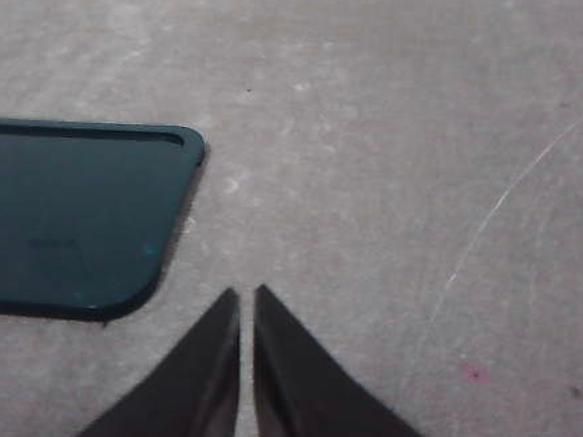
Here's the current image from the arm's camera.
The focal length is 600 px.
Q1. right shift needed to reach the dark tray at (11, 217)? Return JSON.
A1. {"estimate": false}

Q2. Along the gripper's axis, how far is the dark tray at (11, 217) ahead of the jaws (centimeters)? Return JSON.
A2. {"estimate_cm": 19.5}

